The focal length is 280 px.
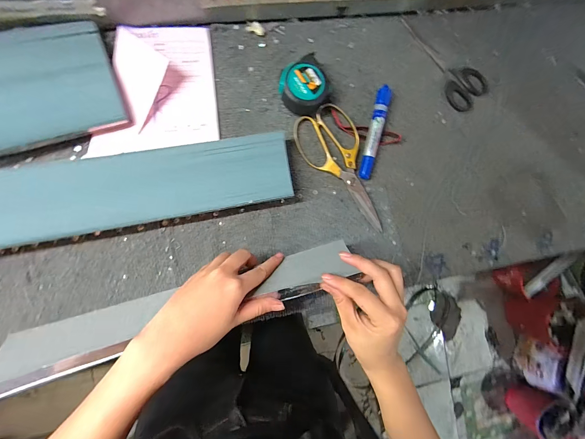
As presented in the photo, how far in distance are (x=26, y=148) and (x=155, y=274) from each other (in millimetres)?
225

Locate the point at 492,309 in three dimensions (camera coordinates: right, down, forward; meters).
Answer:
(1.156, 0.520, 1.626)

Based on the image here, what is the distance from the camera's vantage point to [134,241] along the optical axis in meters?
0.38

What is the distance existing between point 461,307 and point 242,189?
1.70 meters

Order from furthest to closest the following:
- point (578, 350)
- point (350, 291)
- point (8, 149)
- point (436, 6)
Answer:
point (578, 350)
point (436, 6)
point (8, 149)
point (350, 291)

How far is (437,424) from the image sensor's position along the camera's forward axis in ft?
5.08

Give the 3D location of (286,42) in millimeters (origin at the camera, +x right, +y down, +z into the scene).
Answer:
(-8, -256, 408)

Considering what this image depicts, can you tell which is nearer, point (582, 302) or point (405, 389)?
point (405, 389)

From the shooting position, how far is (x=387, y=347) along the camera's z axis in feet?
0.99

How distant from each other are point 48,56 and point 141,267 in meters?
0.28

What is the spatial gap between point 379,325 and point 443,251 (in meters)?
0.22

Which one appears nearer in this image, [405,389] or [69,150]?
[405,389]

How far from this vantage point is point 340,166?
0.41 m

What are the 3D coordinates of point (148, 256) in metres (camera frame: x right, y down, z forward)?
(-0.192, 0.049, 0.384)

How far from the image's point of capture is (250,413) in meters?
0.37

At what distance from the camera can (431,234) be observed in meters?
0.44

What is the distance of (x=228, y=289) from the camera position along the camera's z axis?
28.4 cm

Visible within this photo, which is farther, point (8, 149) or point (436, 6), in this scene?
point (436, 6)

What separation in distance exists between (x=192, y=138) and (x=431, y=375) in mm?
1747

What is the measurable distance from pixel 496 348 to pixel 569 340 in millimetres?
337

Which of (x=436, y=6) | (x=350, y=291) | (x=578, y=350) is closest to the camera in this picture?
(x=350, y=291)

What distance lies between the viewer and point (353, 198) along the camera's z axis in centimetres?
41.6

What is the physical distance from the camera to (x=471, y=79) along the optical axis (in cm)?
45.4
